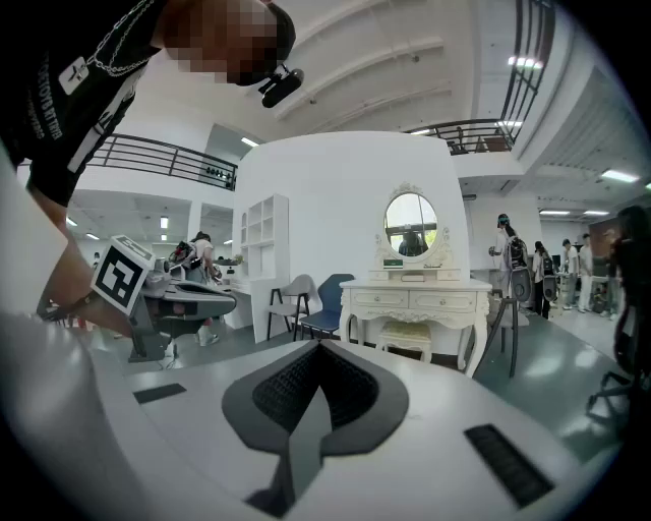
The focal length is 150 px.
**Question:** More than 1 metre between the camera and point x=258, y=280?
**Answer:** Yes

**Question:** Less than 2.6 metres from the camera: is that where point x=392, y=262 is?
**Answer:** Yes

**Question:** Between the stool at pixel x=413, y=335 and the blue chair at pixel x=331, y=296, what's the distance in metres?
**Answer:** 0.85 metres

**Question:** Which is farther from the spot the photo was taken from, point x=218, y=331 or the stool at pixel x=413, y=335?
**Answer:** Point x=218, y=331

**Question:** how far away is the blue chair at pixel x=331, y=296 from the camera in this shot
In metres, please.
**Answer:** 1.54 metres

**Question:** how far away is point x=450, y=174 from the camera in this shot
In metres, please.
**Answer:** 0.93 metres

